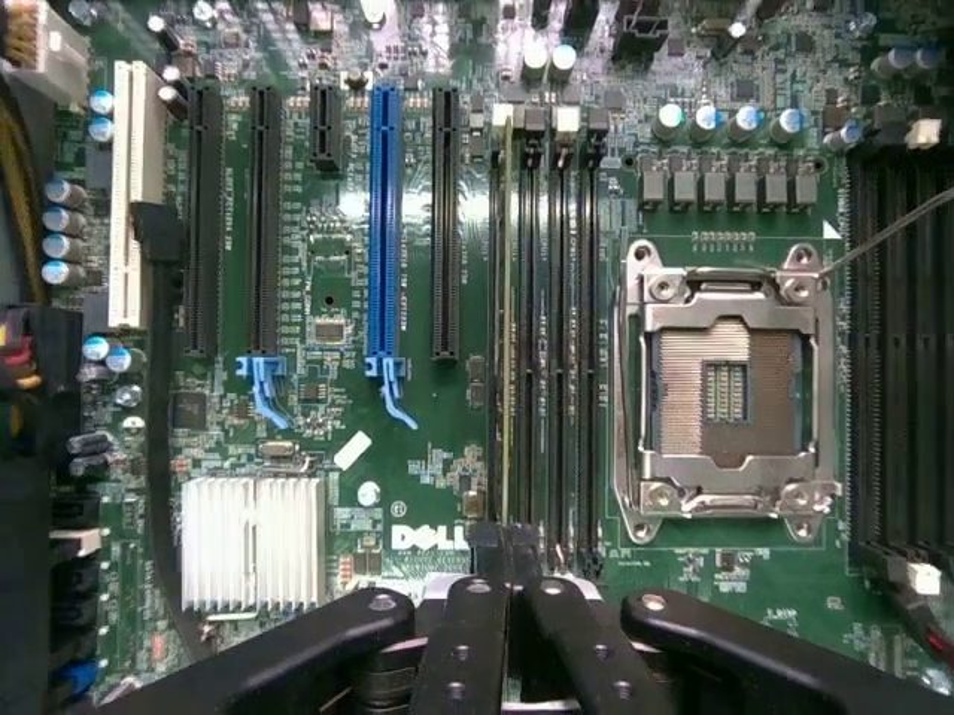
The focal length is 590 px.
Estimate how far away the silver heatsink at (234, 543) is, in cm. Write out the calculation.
Real size ≈ 4.5 cm
Opposite edges: (182, 543), (324, 543)
Size in the image = 324 - 182 = 142 px
Depth = focal length * real size / size in the image = 590 * 4.5 / 142 = 18.7 cm
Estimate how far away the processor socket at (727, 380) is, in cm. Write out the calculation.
Real size ≈ 8.3 cm
Opposite edges: (727, 270), (727, 516)
Size in the image = 516 - 270 = 246 px
Depth = focal length * real size / size in the image = 590 * 8.3 / 246 = 19.9 cm
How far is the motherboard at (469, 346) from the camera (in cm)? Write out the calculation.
Real size ≈ 26.2 cm
Opposite edges: (83, 348), (864, 344)
Size in the image = sqrt((864 - 83)^2 + (348 - 344)^2) = 781 px
Depth = focal length * real size / size in the image = 590 * 26.2 / 781 = 19.8 cm
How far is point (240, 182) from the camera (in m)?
0.201
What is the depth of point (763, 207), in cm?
20.0
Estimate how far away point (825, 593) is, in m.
0.201
